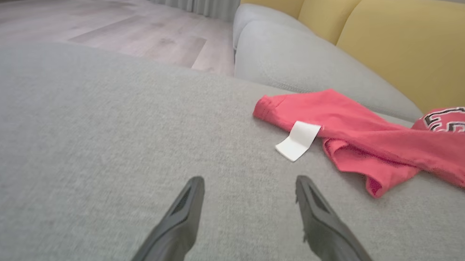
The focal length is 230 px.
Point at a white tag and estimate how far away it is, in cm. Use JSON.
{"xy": [295, 144], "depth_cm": 24.3}
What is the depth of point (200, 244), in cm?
14.3
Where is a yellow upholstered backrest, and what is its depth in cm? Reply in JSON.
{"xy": [461, 54], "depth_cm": 66.5}
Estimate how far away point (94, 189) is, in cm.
15.2
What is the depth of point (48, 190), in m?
0.143
